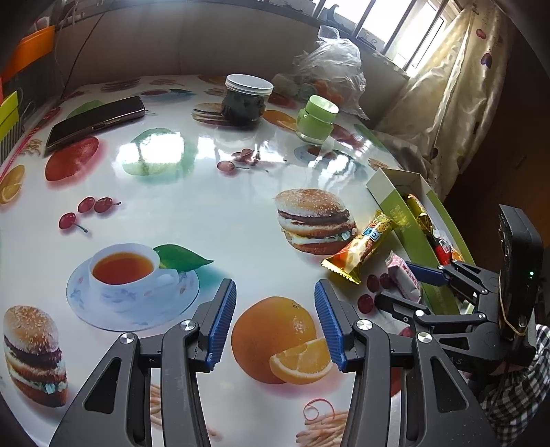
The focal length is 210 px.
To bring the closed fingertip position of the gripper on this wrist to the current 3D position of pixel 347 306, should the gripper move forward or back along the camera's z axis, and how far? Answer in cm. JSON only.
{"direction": "back", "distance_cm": 3.9}

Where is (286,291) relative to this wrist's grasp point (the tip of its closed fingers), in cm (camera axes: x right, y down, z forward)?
(1.0, 1.2, 2.8)

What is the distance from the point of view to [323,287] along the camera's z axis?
107mm

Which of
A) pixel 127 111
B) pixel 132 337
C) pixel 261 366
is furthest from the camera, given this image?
pixel 127 111

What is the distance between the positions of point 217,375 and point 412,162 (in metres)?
0.768

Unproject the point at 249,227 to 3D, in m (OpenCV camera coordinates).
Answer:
(-0.021, -0.003, 0.181)

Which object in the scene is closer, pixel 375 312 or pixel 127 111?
pixel 375 312

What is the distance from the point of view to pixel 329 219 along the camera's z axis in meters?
0.219

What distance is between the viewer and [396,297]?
157 mm

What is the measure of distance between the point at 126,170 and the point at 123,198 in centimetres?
3.8

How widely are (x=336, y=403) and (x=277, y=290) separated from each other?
0.106m

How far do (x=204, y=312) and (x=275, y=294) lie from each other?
0.247 feet

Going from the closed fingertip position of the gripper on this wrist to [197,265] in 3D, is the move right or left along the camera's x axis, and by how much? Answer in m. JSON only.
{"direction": "left", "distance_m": 0.056}

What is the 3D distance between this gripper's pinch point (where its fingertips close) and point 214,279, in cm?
4.5

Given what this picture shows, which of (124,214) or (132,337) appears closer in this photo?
(132,337)

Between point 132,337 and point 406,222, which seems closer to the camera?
point 132,337

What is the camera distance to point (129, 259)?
13.1cm

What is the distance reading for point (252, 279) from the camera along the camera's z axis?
15.6 cm

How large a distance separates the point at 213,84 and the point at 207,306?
1.425ft

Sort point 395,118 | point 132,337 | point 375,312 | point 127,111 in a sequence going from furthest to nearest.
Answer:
1. point 395,118
2. point 127,111
3. point 375,312
4. point 132,337

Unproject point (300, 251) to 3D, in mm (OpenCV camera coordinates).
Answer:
(24, 18, 184)

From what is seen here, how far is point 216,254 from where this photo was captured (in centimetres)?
15.8

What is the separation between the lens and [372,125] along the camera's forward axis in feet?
2.183

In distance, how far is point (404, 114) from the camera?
1.907 ft

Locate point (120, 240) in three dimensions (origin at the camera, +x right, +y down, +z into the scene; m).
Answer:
(-0.121, 0.007, 0.135)

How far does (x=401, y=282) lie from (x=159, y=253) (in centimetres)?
22.4

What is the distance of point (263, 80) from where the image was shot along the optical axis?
0.265m
